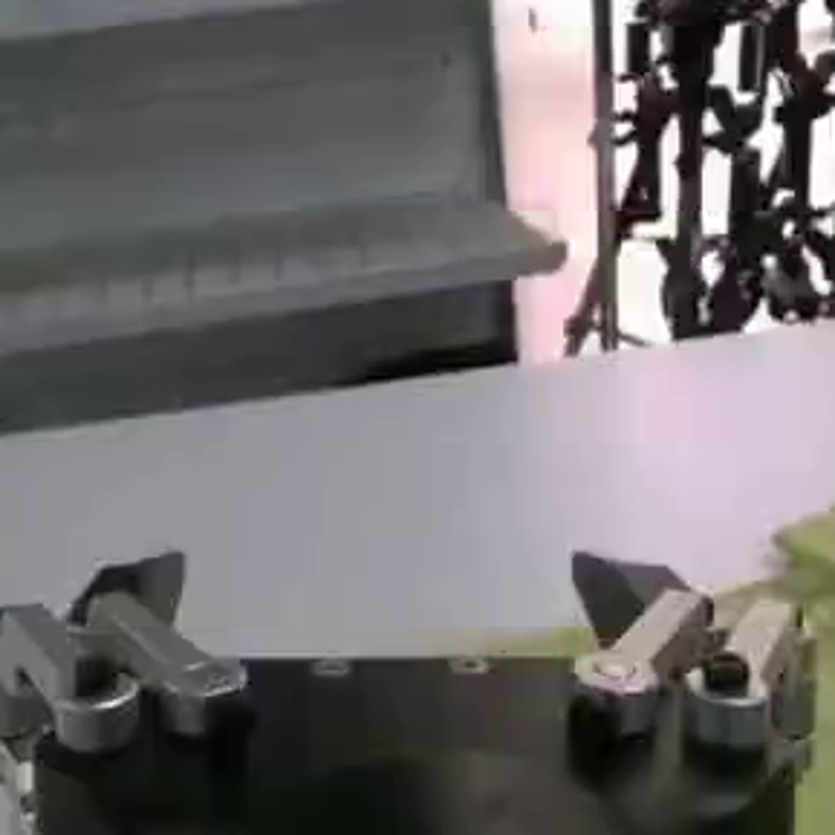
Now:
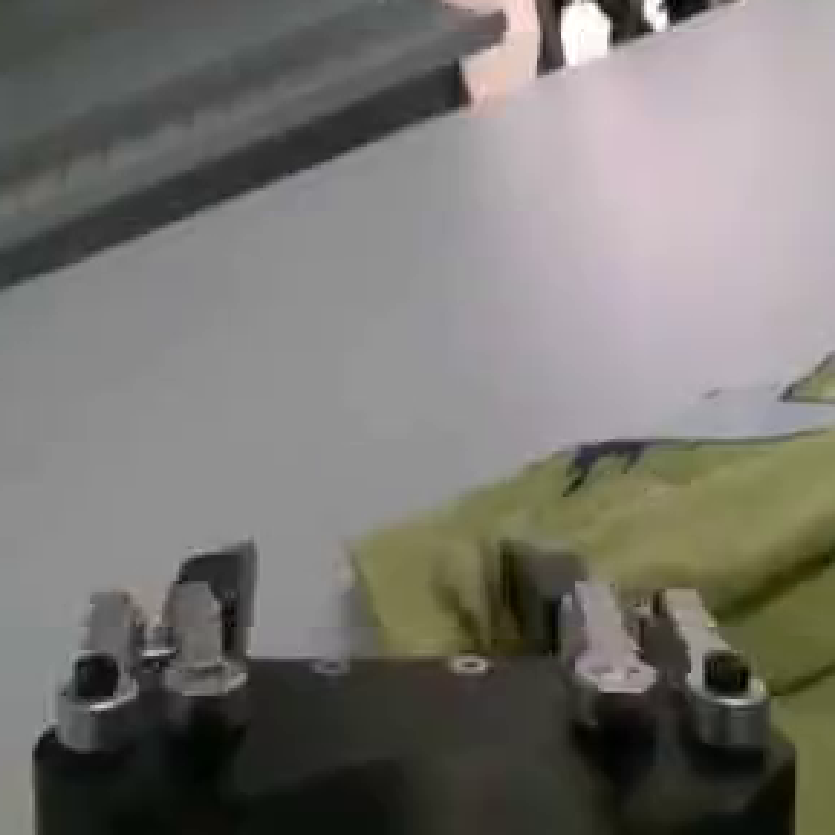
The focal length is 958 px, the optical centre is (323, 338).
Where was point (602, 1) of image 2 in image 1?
[662, 244]
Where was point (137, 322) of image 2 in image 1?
[147, 517]
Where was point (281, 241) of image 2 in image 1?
[311, 464]
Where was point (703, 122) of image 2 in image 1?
[761, 458]
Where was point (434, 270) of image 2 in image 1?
[463, 555]
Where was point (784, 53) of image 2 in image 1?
out of view
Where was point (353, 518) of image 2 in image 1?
out of view
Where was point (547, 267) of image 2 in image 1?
[581, 592]
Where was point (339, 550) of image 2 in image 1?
out of view
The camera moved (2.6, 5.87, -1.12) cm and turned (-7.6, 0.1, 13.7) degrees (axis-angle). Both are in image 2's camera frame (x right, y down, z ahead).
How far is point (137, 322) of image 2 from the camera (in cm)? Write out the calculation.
Match in image 1: (147, 517)
Lens distortion: small
Corrected for the turn = (147, 517) rotated by (7.6, -0.1, -13.7) degrees = (180, 425)
Parallax in y = 425 - 322 = 103 px
Pixels from centre = 425 - 338 = 87 px
Depth = (focal length × move down - pixels from centre × move ahead) / parallax = (958 × 5.87 - 87 × (-1.12)) / 103 = (5623.46 - (-97.44)) / 103 = 5720.9 / 103 = 55.5 cm
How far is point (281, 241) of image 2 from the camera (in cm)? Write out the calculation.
Match in image 1: (311, 464)
Lens distortion: small
Corrected for the turn = (311, 464) rotated by (7.6, -0.1, -13.7) degrees = (324, 337)
Parallax in y = 337 - 241 = 96 px
Pixels from centre = 337 - 338 = -1 px
Depth = (focal length × move down - pixels from centre × move ahead) / parallax = (958 × 5.87 - (-1) × (-1.12)) / 96 = (5623.46 - 1.12) / 96 = 5622.34 / 96 = 58.6 cm
